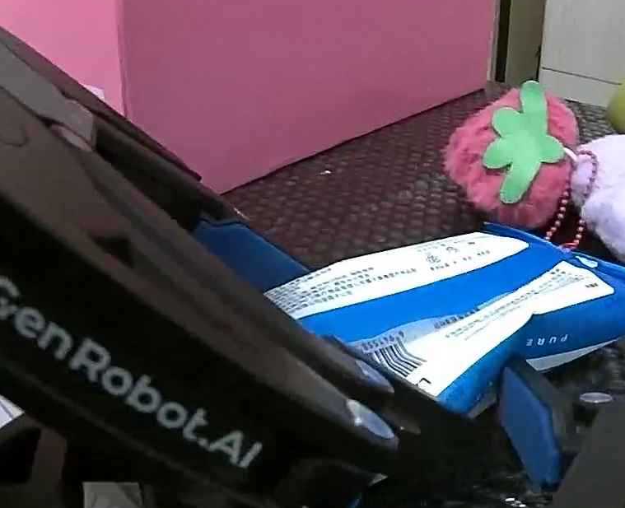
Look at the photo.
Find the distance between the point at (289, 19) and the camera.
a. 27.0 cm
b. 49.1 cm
a. 27.0 cm
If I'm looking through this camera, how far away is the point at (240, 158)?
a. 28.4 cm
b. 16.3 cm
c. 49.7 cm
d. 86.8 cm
a. 28.4 cm
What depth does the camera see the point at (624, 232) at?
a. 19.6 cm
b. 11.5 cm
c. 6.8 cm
a. 19.6 cm
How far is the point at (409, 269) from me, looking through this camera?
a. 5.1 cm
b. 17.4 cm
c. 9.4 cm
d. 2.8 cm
b. 17.4 cm
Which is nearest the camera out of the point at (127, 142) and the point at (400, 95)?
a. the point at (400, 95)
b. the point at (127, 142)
b. the point at (127, 142)
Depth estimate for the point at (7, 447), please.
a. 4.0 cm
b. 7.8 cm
b. 7.8 cm
